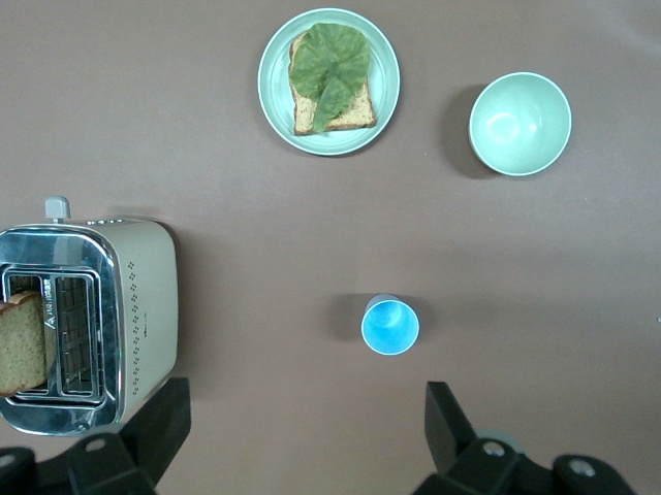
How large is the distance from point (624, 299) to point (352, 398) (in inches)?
17.69

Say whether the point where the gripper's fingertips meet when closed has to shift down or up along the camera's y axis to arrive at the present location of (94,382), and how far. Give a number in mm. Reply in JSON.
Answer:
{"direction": "down", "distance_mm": 91}

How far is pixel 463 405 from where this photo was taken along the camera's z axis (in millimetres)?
640

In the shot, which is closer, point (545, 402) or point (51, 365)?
point (51, 365)

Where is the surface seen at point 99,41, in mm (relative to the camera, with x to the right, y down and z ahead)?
(-344, -310, 583)

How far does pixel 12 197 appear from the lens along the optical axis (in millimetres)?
615

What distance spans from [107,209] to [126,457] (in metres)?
0.60

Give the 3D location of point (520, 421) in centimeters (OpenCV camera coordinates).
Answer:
(30.1, 27.4, 64.1)

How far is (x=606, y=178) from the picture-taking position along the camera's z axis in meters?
0.59

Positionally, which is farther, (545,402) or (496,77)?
(545,402)

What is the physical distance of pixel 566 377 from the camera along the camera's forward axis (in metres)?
0.63

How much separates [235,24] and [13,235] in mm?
403

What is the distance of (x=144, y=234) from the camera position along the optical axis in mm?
536

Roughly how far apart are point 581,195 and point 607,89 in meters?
0.15

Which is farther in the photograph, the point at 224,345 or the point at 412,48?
the point at 224,345

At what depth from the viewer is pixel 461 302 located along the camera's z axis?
61.9 cm

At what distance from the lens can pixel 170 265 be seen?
1.932 feet

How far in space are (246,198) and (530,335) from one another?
1.604 ft

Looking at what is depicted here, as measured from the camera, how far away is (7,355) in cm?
42.8

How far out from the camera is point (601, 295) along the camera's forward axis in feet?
2.01

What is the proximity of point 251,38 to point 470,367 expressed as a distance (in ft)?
1.97

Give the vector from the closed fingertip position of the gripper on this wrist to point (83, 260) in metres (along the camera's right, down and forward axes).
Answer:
(-0.271, -0.053, 0.282)

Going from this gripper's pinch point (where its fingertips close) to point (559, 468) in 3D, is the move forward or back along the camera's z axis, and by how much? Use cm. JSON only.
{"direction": "back", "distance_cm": 6.6}

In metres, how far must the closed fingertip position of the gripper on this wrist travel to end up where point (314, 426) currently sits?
0.54

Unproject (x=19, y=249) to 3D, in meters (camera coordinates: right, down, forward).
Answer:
(-0.357, -0.003, 0.450)
